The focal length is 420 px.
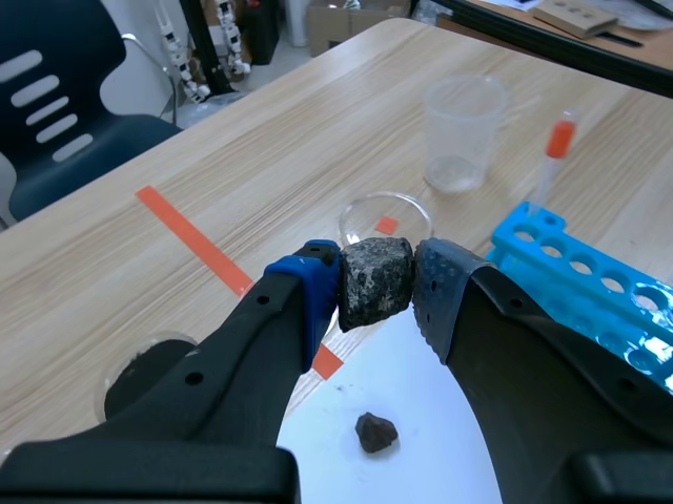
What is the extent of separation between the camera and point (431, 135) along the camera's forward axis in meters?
0.401

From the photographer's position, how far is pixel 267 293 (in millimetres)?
105

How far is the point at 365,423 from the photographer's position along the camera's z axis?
28.0 cm

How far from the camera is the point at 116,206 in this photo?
1.510 ft

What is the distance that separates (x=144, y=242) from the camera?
0.426 m

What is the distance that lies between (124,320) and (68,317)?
2.19 inches

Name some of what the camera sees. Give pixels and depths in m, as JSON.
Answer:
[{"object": "mineral", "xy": [376, 276], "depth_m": 0.136}]

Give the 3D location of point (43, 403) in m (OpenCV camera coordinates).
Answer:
(-0.236, 0.115, 0.326)

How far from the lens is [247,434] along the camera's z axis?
0.086 metres

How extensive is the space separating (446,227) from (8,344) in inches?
16.38

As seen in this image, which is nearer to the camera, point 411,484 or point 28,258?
point 411,484

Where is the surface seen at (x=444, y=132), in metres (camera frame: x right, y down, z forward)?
(0.097, -0.119, 0.385)

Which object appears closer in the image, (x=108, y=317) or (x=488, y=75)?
(x=108, y=317)

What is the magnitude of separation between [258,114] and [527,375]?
533 millimetres

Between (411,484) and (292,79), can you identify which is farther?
(292,79)

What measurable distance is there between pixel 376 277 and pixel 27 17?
1.052m

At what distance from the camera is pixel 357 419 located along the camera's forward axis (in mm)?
302

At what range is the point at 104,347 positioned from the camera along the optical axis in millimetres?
354
